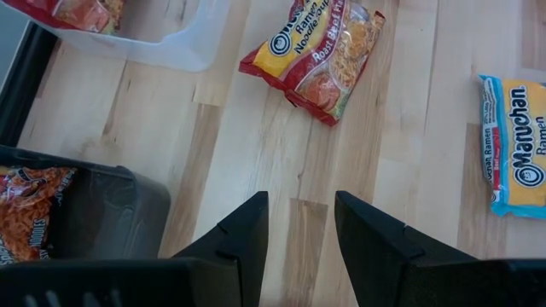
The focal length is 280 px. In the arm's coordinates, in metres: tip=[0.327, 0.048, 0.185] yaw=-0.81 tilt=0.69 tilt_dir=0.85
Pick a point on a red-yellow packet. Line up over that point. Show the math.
Red-yellow packet: at (310, 60)
Going straight down, the gripper lands at: (299, 234)
Error right in the image ~ 0.014 m
Error up in the image ~ 0.160 m
Image right, in the arm's axes = (cos(yaw), sin(yaw)) = (cos(-0.81), sin(-0.81)) = (0.689, -0.724)
Image up, in the arm's axes = (-sin(yaw), cos(yaw)) = (0.724, 0.689)
Move = error right * image right + error up * image up = 0.014 * (0.689, -0.724) + 0.160 * (0.724, 0.689) = (0.125, 0.100) m
Goal = tip + move = (0.327, 0.048) + (0.125, 0.100) = (0.452, 0.148) m
Distance to move = sqrt(0.125**2 + 0.100**2) = 0.160 m
Already lined up (within 0.02 m)? 0.160 >= 0.02, so no
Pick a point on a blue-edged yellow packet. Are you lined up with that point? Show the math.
Blue-edged yellow packet: at (513, 97)
Going straight down, the gripper lands at: (299, 234)
Error right in the image ~ 0.213 m
Error up in the image ~ 0.125 m
Image right, in the arm's axes = (cos(yaw), sin(yaw)) = (cos(-0.81), sin(-0.81)) = (0.689, -0.724)
Image up, in the arm's axes = (-sin(yaw), cos(yaw)) = (0.724, 0.689)
Move = error right * image right + error up * image up = 0.213 * (0.689, -0.724) + 0.125 * (0.724, 0.689) = (0.237, -0.068) m
Goal = tip + move = (0.327, 0.048) + (0.237, -0.068) = (0.564, -0.020) m
Distance to move = sqrt(0.237**2 + (-0.068)**2) = 0.247 m
Lined up (within 0.02 m)? 0.247 >= 0.02, so no
